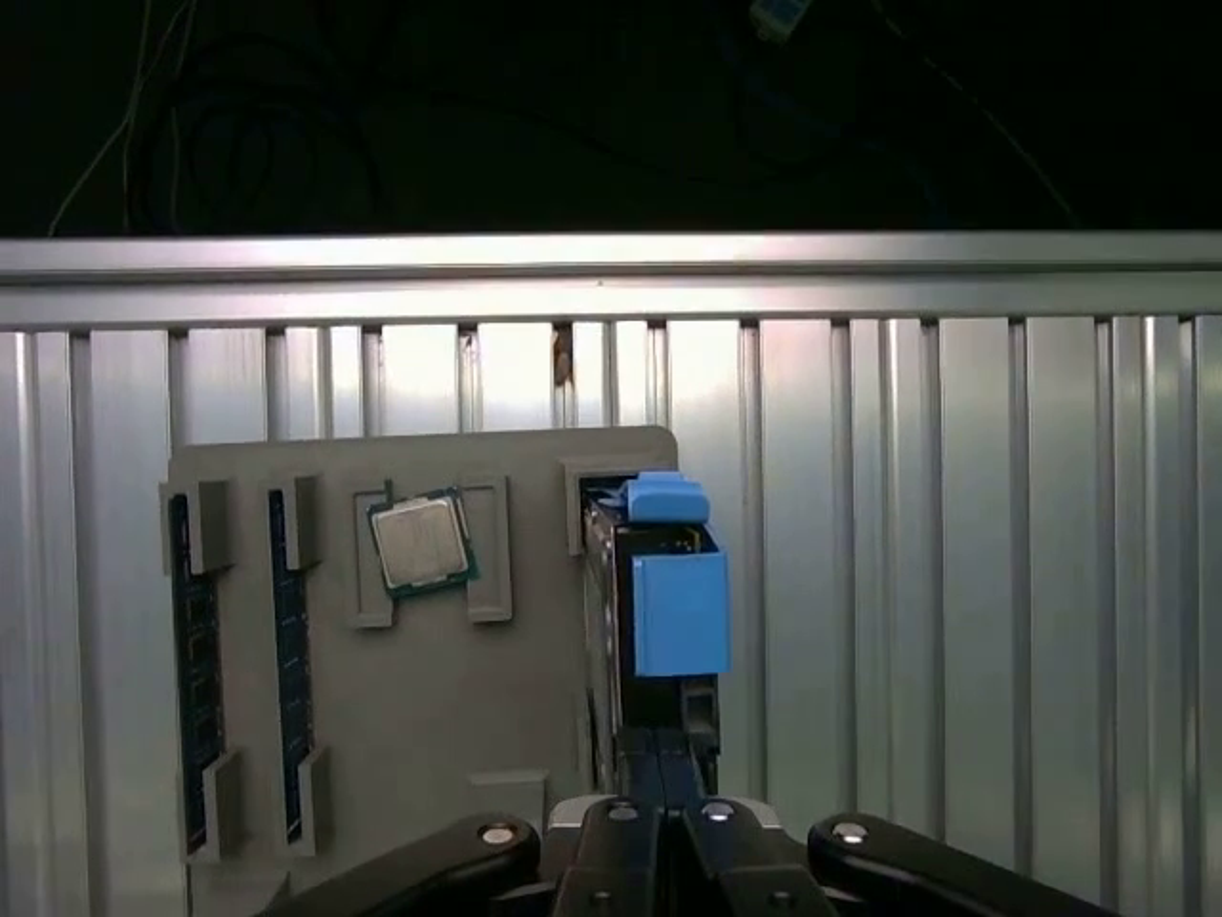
Question: The processor chip — how wide is it in reality? Answer in millimeters. Digits only.
Answer: 35

Question: camera to the processor chip distance pls
Answer in millimeters. Digits only.
Answer: 296

